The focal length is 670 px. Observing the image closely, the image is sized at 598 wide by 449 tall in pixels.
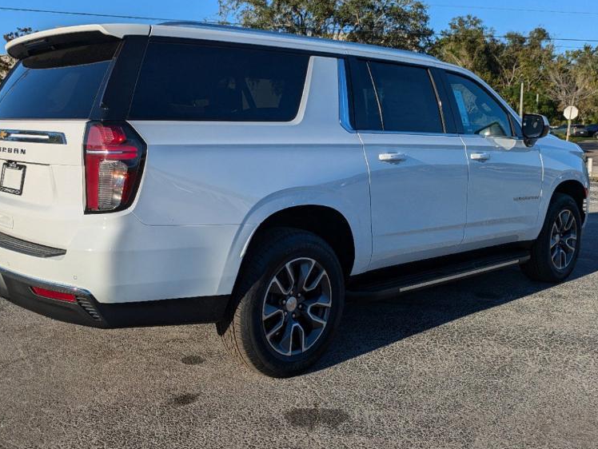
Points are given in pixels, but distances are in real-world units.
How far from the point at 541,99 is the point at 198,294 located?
62.5 meters

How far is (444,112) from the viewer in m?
5.03

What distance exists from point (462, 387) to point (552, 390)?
49 centimetres

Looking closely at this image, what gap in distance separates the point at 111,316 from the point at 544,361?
270 cm

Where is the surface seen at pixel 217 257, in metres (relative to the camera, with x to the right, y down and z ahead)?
(-0.42, 0.17, 3.42)

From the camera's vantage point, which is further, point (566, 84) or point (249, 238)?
point (566, 84)

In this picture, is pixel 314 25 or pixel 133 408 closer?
pixel 133 408

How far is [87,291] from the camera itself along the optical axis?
3.19m

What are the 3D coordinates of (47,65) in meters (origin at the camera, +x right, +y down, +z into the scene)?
(-1.46, -0.92, 3.83)

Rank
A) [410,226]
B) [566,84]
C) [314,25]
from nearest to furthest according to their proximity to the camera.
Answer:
1. [410,226]
2. [314,25]
3. [566,84]

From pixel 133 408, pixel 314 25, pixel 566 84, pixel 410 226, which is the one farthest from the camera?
pixel 566 84

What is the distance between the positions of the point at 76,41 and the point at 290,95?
124 cm

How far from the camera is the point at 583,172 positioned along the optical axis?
648 cm

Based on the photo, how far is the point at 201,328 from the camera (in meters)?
4.73

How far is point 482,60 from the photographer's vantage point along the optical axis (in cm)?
6515

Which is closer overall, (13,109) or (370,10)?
(13,109)

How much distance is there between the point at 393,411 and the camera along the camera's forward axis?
3544mm

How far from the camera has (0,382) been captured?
12.2ft

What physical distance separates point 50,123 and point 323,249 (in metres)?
1.64

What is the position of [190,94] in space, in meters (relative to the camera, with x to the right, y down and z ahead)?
(-0.56, -0.68, 3.46)

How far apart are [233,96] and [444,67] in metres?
2.15

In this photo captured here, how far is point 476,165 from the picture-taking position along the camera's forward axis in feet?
16.6

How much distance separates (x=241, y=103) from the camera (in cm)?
367
